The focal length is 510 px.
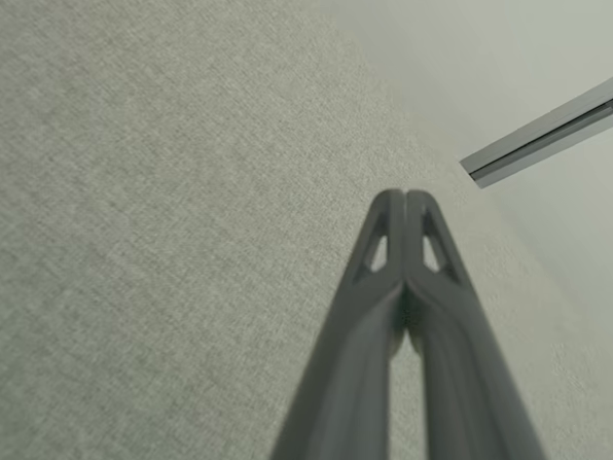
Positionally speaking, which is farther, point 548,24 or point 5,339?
point 548,24

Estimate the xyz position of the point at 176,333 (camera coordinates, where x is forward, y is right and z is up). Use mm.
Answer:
(183, -41, -34)

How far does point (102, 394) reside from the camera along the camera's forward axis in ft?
0.535

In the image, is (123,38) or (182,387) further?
(123,38)

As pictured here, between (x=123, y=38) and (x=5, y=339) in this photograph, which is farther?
(x=123, y=38)

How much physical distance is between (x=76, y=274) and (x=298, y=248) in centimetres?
9.0

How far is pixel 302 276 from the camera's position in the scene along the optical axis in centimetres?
22.8

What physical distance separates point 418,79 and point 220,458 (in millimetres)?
611

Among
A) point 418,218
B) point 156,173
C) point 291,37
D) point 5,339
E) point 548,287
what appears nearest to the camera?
point 418,218

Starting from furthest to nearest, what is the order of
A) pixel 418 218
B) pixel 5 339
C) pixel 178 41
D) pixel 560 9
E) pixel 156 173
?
pixel 560 9
pixel 178 41
pixel 156 173
pixel 5 339
pixel 418 218

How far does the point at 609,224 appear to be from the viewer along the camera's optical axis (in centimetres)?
72.6

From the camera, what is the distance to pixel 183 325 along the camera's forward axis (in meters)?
0.186

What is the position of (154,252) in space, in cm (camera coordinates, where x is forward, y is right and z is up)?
(18.8, -5.1, -0.7)

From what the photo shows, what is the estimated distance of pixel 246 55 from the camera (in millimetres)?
267

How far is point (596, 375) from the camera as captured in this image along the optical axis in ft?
1.407

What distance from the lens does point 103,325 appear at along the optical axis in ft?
0.557

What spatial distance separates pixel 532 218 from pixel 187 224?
0.698 m

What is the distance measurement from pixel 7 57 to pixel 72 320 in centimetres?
9.0

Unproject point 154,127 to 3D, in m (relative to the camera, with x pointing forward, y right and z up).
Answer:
(0.208, -0.058, 0.041)

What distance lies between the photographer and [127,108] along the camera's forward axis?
204 mm

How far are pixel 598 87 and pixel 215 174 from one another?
0.598 meters

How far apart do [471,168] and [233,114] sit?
1.925ft

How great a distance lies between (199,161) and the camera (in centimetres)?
21.6
